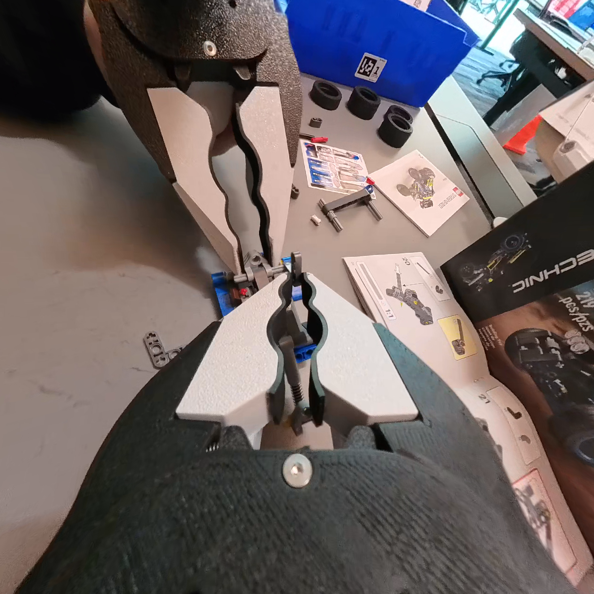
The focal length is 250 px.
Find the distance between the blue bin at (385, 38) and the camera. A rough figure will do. ~0.35 m
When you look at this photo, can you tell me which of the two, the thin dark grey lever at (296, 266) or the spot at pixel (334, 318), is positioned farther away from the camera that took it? The thin dark grey lever at (296, 266)
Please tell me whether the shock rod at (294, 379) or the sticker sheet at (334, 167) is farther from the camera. The sticker sheet
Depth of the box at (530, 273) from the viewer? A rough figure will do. ~0.19 m
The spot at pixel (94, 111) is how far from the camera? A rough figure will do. ~0.22 m
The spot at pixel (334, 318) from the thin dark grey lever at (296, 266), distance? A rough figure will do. ~0.06 m
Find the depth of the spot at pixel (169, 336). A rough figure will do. ~0.16 m
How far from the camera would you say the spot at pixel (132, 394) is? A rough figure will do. ~0.14 m
